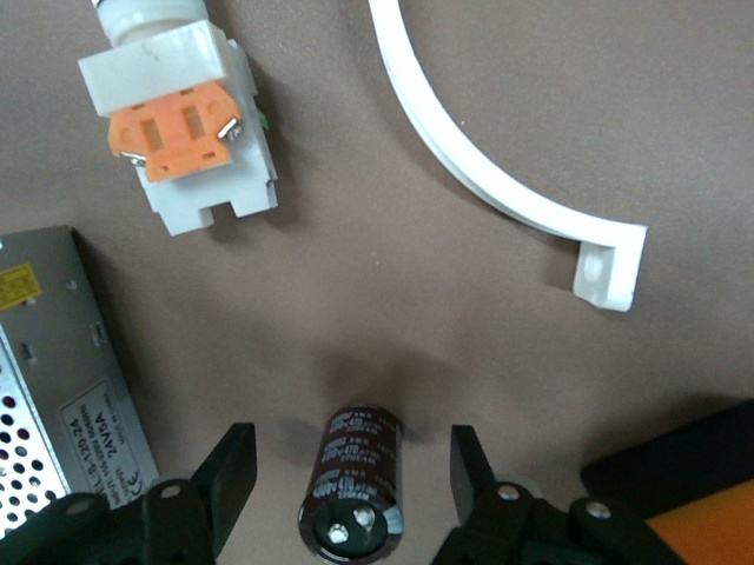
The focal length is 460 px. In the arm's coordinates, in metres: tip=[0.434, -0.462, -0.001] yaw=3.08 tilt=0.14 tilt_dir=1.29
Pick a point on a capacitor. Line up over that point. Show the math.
Capacitor: at (354, 482)
Going straight down, the gripper lands at: (352, 460)
Error right in the image ≈ 0.005 m
Error up in the image ≈ 0.018 m, after correcting for the viewing angle (in raw pixels, the point is below the landing spot)
Image right, in the arm's axes = (cos(yaw), sin(yaw)) = (cos(3.08), sin(3.08)) = (-0.998, 0.062)
Image up, in the arm's axes = (-sin(yaw), cos(yaw)) = (-0.062, -0.998)
Move = error right * image right + error up * image up = 0.005 * (-0.998, 0.062) + 0.018 * (-0.062, -0.998) = (-0.006, -0.018) m
Goal = tip + move = (0.434, -0.462) + (-0.006, -0.018) = (0.428, -0.480) m
Length of the move = sqrt((-0.006)^2 + (-0.018)^2) = 0.019 m
Lined up before moving (within 0.02 m)? 0.019 < 0.02, so yes
